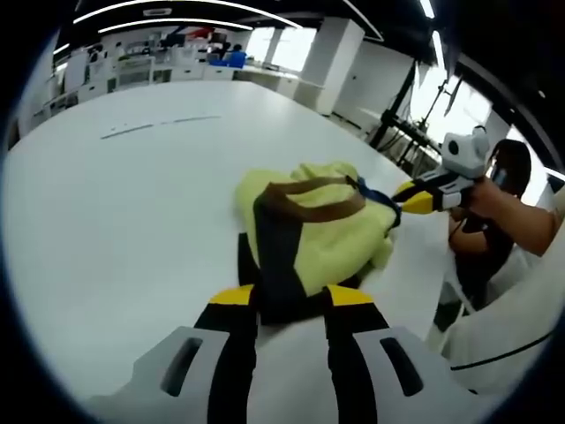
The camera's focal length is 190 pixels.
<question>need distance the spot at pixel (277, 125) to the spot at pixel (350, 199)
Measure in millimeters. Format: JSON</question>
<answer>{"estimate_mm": 318}</answer>
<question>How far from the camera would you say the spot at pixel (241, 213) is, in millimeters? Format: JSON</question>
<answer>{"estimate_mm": 201}</answer>
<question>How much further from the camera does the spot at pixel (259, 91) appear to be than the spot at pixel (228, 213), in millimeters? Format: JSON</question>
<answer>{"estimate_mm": 530}</answer>
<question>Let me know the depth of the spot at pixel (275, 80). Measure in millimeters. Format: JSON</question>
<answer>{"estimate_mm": 2374}</answer>
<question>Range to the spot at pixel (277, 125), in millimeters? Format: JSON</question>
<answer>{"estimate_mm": 430}</answer>
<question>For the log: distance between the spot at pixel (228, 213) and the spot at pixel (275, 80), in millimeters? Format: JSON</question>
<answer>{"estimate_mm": 2937}</answer>
